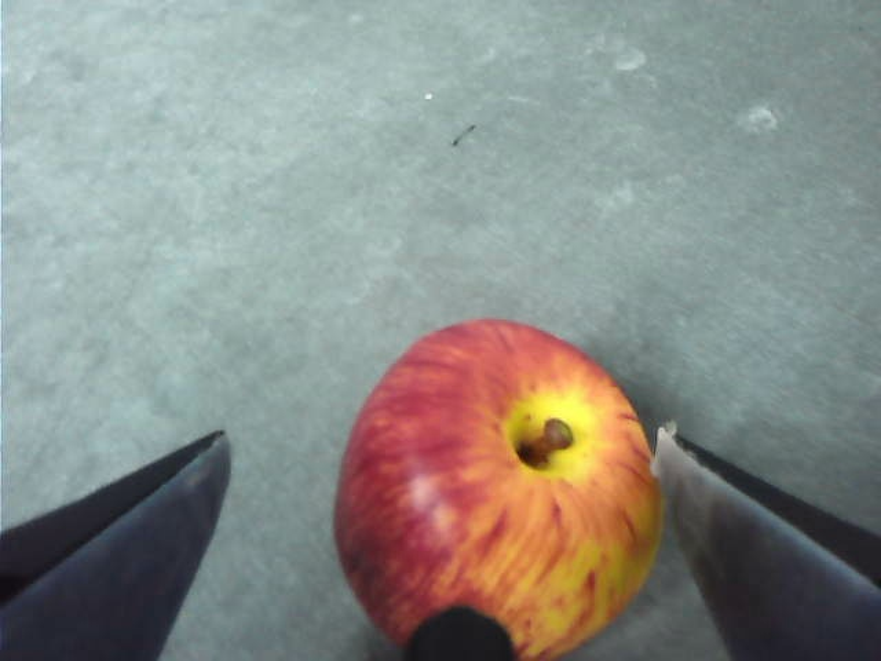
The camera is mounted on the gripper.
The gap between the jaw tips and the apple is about 25 millimeters.
